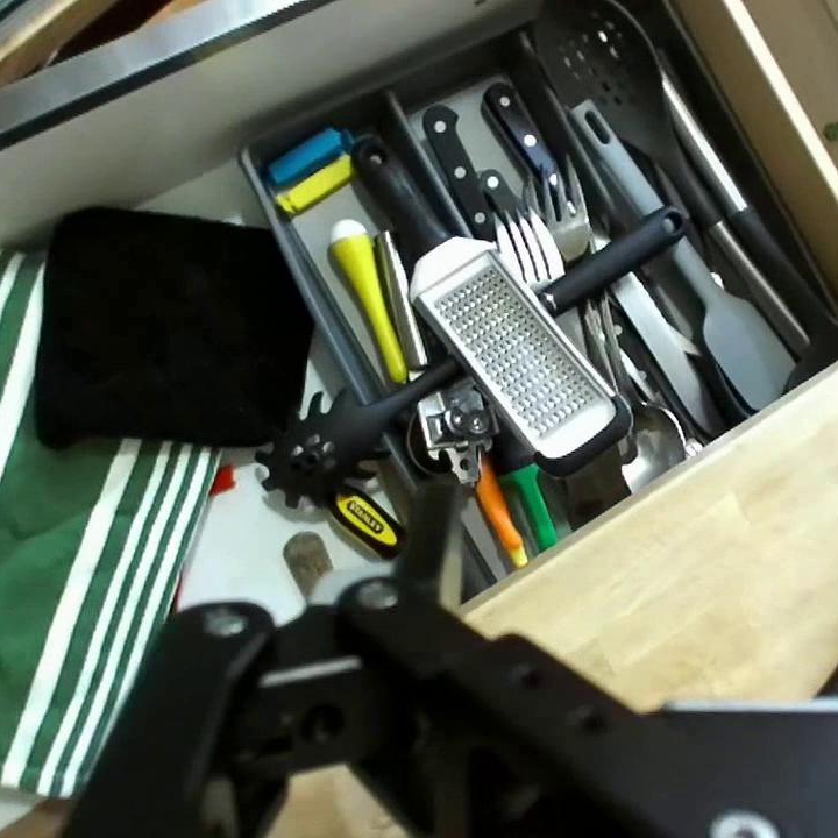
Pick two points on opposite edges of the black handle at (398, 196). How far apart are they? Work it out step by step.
Actual size ≈ 8.8 cm
Edge pixels: (362, 140), (432, 250)
Size in the image = √((432 − 362)² + (250 − 140)²) = 130 px
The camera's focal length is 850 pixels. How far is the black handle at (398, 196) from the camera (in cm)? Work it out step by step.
Distance = focal length × actual size / size in the image = 850 × 8.8 / 130 = 57.5 cm
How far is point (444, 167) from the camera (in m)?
0.581
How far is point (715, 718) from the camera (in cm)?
9.6
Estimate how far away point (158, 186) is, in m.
0.563
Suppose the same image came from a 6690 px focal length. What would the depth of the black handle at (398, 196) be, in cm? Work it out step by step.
Distance = focal length × actual size / size in the image = 6690 × 8.8 / 130 = 452.9 cm
